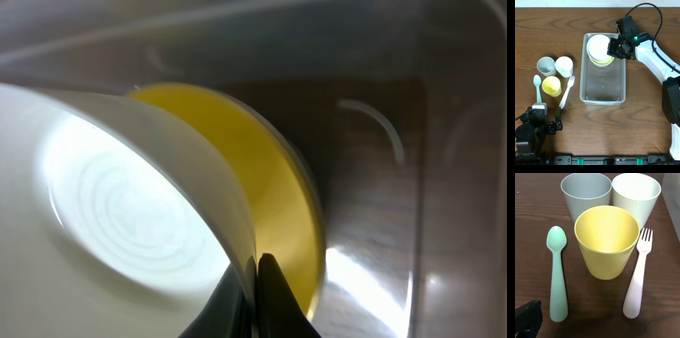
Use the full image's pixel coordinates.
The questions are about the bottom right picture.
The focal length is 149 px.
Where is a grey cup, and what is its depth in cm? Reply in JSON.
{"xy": [586, 193], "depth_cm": 25.9}
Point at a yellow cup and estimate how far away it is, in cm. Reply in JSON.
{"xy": [606, 242], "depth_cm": 23.1}
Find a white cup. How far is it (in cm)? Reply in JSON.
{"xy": [636, 193], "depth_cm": 26.3}
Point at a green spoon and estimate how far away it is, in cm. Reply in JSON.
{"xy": [557, 273], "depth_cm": 21.7}
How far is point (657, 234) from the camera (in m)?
0.285
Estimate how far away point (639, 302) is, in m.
0.203
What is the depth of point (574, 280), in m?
0.220
